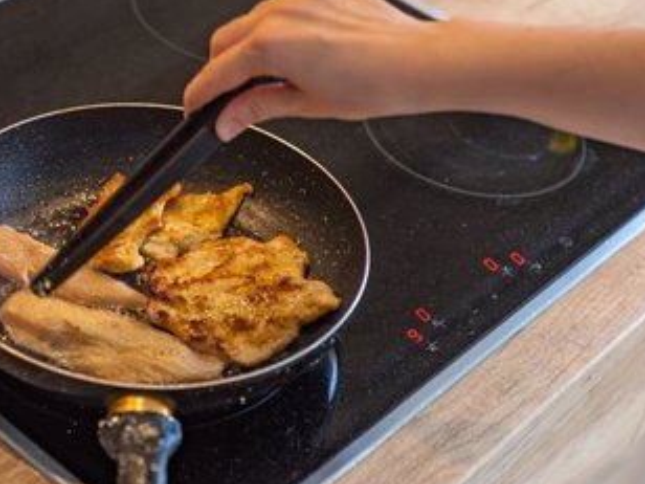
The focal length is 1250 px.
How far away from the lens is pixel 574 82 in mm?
803

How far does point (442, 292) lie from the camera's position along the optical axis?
0.95m

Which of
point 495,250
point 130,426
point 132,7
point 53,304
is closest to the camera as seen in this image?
point 130,426

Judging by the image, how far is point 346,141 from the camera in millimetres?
1103

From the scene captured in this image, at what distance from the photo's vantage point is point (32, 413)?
785 mm

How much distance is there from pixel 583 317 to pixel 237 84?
33 cm

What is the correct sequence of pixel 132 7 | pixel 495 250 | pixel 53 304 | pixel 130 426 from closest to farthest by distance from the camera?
pixel 130 426 < pixel 53 304 < pixel 495 250 < pixel 132 7

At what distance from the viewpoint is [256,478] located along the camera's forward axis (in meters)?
0.77

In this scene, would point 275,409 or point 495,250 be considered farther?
point 495,250

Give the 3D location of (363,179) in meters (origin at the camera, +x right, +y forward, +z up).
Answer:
(0.03, 1.06, 0.05)

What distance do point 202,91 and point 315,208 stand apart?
17 cm

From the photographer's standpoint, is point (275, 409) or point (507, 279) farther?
point (507, 279)

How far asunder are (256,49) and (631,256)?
0.38m

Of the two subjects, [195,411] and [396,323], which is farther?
[396,323]

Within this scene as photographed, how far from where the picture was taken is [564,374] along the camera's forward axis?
0.90 meters

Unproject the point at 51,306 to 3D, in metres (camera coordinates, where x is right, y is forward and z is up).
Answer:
(-0.18, 0.83, -0.04)

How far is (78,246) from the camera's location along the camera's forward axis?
84 cm

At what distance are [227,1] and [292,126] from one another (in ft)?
0.68

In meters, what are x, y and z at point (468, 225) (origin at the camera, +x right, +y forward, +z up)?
(0.12, 1.03, 0.01)

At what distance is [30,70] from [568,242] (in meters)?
0.49

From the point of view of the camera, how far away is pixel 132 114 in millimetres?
975

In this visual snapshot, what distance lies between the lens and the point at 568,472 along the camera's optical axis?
110 centimetres

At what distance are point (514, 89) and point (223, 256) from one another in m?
0.24
